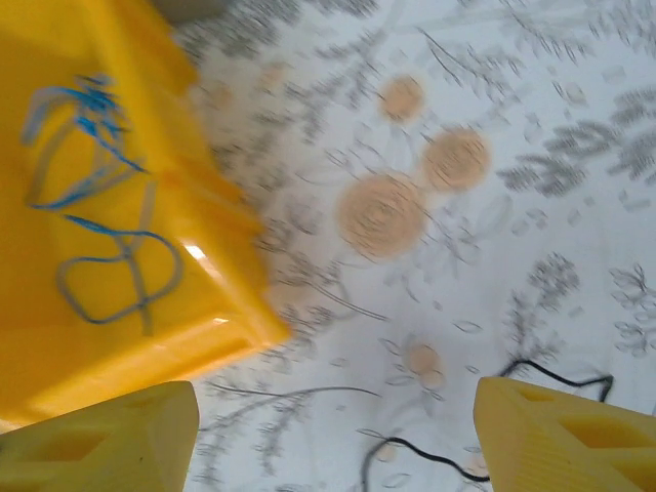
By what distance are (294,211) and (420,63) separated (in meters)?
0.091

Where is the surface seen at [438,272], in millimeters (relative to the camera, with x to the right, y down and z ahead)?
(46, 11, 174)

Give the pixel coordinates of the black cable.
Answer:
(572, 383)

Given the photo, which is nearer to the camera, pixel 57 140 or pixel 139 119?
pixel 139 119

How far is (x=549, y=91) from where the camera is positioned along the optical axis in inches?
6.76

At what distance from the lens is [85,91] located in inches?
7.97

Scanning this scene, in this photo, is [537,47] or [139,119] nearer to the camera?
[139,119]

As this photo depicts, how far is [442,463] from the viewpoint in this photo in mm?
165

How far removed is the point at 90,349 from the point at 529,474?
0.661 ft

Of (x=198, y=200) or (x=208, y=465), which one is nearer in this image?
(x=198, y=200)

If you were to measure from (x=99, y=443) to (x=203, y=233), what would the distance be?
0.217 feet

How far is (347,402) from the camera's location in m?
0.176

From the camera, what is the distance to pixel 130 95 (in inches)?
4.95

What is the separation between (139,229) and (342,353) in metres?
0.120

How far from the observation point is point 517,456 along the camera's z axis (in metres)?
0.075

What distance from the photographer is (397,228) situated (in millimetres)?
180

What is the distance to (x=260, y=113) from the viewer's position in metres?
0.201

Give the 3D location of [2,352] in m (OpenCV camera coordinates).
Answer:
(-0.135, 0.044, 0.162)
